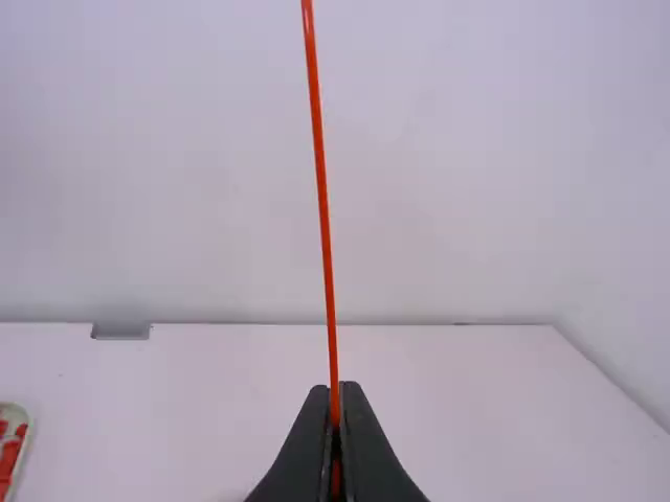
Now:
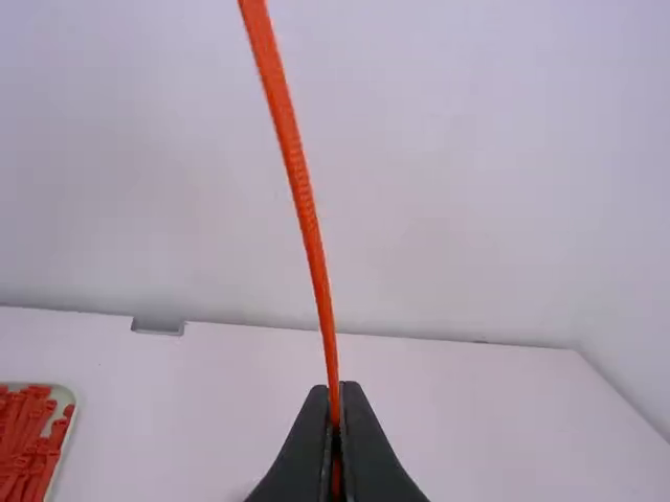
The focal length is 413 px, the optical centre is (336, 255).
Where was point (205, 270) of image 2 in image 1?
[169, 268]
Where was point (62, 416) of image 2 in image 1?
[14, 437]
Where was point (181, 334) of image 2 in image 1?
[147, 337]
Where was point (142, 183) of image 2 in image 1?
[91, 178]
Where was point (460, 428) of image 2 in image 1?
[444, 414]
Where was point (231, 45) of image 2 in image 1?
[177, 21]
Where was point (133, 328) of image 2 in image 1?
[93, 335]
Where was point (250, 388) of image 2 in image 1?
[224, 389]
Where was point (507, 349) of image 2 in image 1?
[488, 330]
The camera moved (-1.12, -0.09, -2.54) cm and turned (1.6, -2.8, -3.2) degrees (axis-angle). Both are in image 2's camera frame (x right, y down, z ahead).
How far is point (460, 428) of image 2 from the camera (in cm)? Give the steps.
Same point in image 1: (444, 414)
Lens distortion: small
Without the rotation = (444, 414) rotated by (-1.6, 2.8, 3.2) degrees = (458, 436)
Disparity in y = 436 − 428 = 8 px, too small to triangulate
Depth by eye ≈ 55.3 cm
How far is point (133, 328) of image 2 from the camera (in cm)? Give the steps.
Same point in image 1: (93, 335)
Lens distortion: small
Without the rotation = (93, 335) rotated by (-1.6, 2.8, 3.2) degrees = (114, 332)
Disparity in x = 114 − 133 = -19 px
Pixels from centre = 114 − 336 = -222 px
Depth = (focal length × move right − pixels from centre × move ahead) / disparity = (413 × (-1.12) − (-222) × (-2.54)) / (-19) = (-462.56 − 563.88) / (-19) = -1026.44 / (-19) = 54.0 cm
